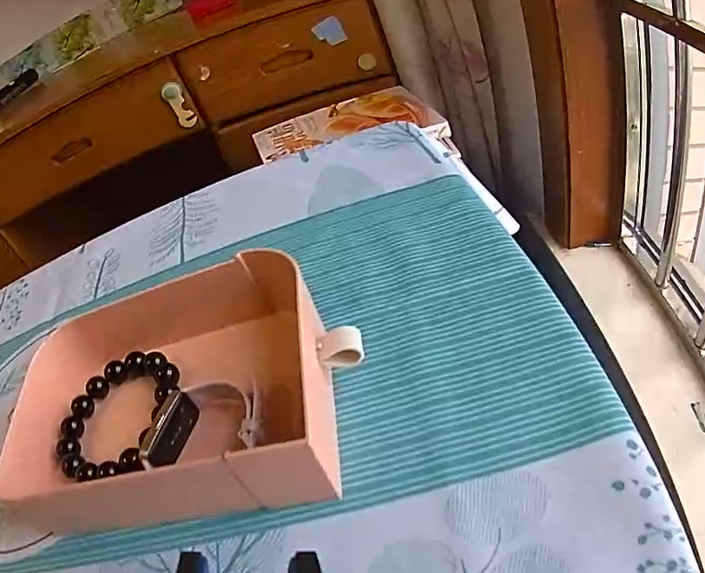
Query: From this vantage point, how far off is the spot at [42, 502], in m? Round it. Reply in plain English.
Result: The depth of the spot at [42, 502] is 0.21 meters.
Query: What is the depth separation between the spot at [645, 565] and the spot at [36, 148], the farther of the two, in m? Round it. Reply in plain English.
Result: The distance from the camera to the spot at [36, 148] minus the distance to the spot at [645, 565] comes out to 0.68 meters.
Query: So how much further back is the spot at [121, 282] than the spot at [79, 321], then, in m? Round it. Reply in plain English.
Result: From the viewpoint, the spot at [121, 282] is farther than the spot at [79, 321] by approximately 0.10 meters.
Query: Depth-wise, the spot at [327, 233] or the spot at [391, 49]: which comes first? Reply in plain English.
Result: Between the spot at [327, 233] and the spot at [391, 49], the one that comes first in depth is the spot at [327, 233].
